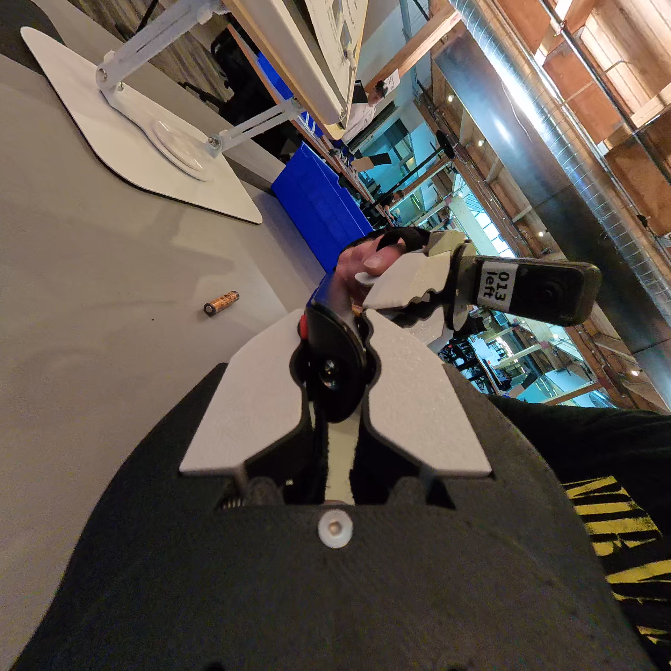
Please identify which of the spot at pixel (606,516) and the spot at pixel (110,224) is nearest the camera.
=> spot at pixel (110,224)
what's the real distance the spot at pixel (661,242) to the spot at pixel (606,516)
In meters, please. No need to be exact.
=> 4.51
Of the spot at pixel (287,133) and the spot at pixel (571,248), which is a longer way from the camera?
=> spot at pixel (571,248)
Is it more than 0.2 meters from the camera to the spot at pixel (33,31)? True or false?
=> True.
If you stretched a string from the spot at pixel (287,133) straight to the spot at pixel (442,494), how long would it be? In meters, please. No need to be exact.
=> 2.71
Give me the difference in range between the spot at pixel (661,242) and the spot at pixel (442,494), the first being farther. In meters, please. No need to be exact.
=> 3.04
